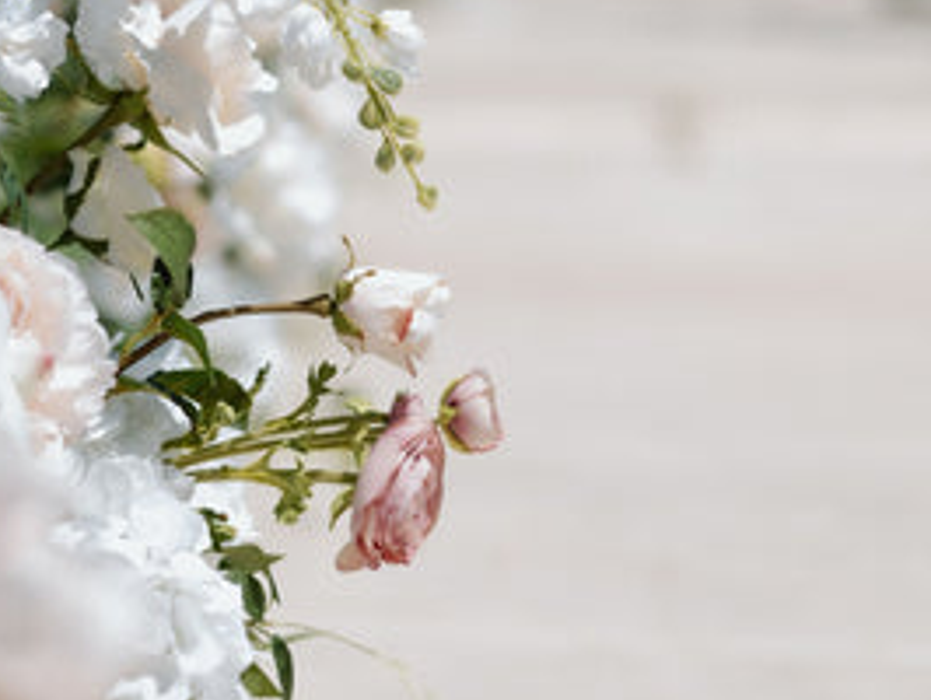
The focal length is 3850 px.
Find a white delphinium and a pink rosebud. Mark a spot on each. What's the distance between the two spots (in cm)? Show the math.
White delphinium: pixel (162, 694), depth ≈ 146.1 cm
Pink rosebud: pixel (397, 488), depth ≈ 146.6 cm
Gap across the image ≈ 11.8 cm
Depth gap = 146.6 - 146.1 = 0.5 cm
Distance = √(gap across the image² + depth gap²) = √(11.8² + 0.5²) = 11.8 cm
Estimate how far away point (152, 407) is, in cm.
158.6
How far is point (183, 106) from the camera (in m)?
1.603
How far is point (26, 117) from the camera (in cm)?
161.6
